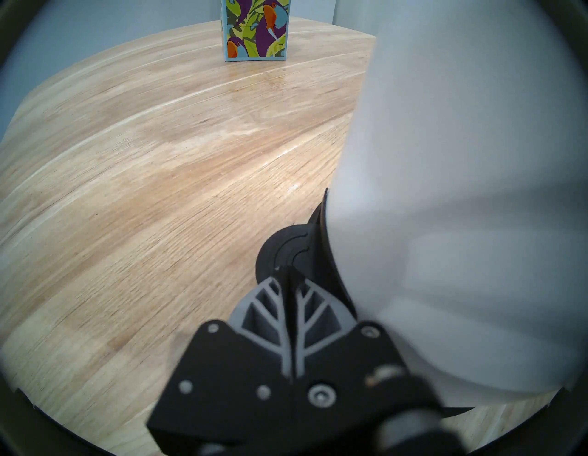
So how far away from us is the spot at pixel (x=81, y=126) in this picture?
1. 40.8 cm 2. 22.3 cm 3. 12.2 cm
2
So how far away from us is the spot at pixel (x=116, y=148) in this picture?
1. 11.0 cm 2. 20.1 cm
2
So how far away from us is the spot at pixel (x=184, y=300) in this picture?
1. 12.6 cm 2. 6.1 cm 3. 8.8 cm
1
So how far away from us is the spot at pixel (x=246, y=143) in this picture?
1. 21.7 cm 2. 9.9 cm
1
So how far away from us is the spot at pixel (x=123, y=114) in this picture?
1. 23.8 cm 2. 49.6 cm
1
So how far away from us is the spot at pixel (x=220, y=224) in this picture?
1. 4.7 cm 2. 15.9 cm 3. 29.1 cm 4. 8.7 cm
2
